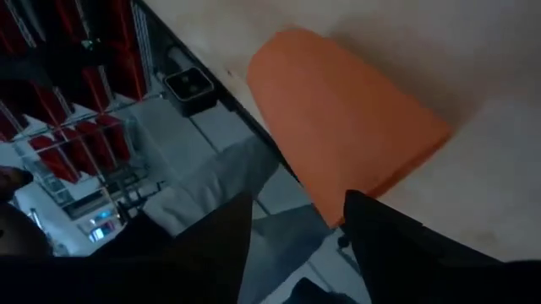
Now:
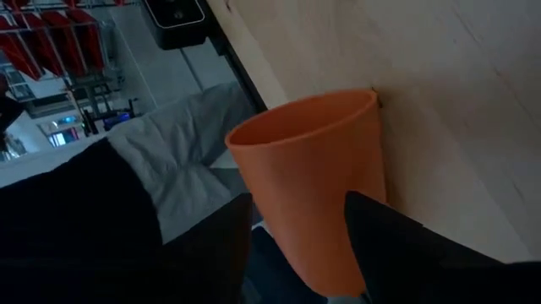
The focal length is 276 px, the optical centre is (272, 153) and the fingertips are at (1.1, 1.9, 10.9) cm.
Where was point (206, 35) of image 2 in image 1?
[217, 98]
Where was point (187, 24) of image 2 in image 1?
[201, 94]
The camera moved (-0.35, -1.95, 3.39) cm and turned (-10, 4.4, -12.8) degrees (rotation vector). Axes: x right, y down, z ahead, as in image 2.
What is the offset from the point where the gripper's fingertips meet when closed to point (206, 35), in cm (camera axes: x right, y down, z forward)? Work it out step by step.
Match in image 1: (217, 98)
Lens distortion: small
Without the rotation = (217, 98) rotated by (10, -4.4, 12.8) degrees = (211, 30)
Shift in x = 211 − 206 = 5 px, too small to triangulate
Depth ≈ 25.4 cm
Right of the camera = (x − centre x) × depth ÷ focal length = (206 − 272) × 25.4 ÷ 276 = -6.1 cm
Down from the camera = (y − centre y) × depth ÷ focal length = (35 − 153) × 25.4 ÷ 276 = -10.9 cm
From the fingertips = (right, down, depth) − fingertips = (-6.1, -10.9, 25.4) − (1.1, 1.9, 10.9) = (-7.2, -12.8, 14.5) cm
Between the fingers? no
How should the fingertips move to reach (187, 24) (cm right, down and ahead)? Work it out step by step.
Match in image 1: (201, 94)
Lens distortion: small
Without the rotation = (201, 94) rotated by (10, -4.4, 12.8) degrees = (195, 21)
Shift in x = 195 − 187 = 8 px, too small to triangulate
Depth ≈ 23.8 cm
Right of the camera = (x − centre x) × depth ÷ focal length = (187 − 272) × 23.8 ÷ 276 = -7.3 cm
Down from the camera = (y − centre y) × depth ÷ focal length = (24 − 153) × 23.8 ÷ 276 = -11.1 cm
From the fingertips = (right, down, depth) − fingertips = (-7.3, -11.1, 23.8) − (1.1, 1.9, 10.9) = (-8.4, -13.0, 12.9) cm
Between the fingers? no
